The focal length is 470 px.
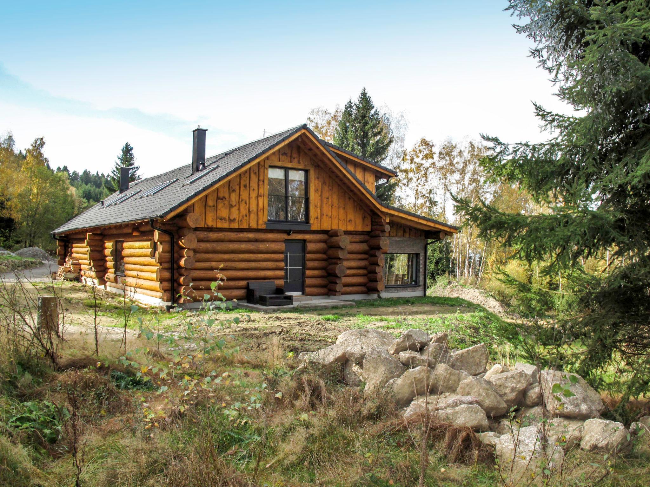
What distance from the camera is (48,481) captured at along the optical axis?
3391 mm

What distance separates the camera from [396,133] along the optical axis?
35156 millimetres

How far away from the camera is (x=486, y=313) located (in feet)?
21.1

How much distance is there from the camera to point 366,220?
53.1 feet

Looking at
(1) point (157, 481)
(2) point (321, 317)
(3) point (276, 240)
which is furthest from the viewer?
(3) point (276, 240)

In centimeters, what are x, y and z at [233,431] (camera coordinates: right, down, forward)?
(-82, 170, 423)

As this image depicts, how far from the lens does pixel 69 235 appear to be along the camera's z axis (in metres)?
23.2

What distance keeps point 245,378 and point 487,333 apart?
573cm

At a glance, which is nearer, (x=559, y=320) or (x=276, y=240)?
(x=559, y=320)

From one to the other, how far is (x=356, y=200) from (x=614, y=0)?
10454mm

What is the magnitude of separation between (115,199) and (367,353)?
20.3 m

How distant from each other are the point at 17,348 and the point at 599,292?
691cm

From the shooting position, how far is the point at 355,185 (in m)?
15.2

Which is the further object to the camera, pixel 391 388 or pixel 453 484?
pixel 391 388

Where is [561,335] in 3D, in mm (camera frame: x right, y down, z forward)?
(2997, 1169, 5961)

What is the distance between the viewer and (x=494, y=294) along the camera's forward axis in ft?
60.0

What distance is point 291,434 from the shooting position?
13.9ft

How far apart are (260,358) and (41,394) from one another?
2577mm

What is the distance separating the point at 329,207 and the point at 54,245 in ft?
122

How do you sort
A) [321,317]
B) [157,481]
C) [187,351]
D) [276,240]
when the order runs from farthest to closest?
[276,240], [321,317], [187,351], [157,481]

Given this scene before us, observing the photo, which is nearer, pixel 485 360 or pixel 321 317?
pixel 485 360

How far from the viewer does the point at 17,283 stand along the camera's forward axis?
5758mm

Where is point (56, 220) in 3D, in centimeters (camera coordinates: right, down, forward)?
(-2364, -199, 4131)
